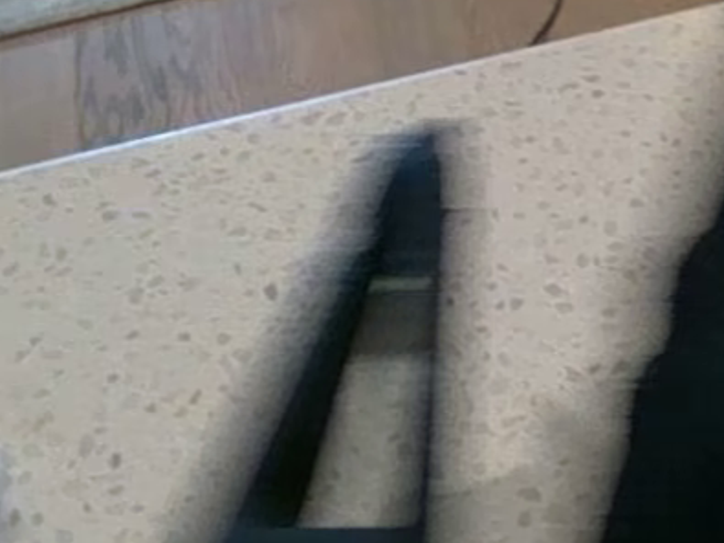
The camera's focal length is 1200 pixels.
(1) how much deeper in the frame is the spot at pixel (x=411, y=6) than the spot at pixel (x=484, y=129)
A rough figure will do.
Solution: 128 cm.
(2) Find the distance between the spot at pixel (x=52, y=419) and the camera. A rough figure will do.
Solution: 26 cm.
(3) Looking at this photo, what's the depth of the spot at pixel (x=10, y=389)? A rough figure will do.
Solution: 27 cm.
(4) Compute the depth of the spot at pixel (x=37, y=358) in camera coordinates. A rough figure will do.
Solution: 27 cm.
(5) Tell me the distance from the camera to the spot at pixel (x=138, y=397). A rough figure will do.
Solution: 26 cm.
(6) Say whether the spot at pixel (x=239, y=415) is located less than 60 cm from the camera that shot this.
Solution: Yes.
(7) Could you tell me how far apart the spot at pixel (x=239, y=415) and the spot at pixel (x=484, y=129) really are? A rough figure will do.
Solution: 9 cm.
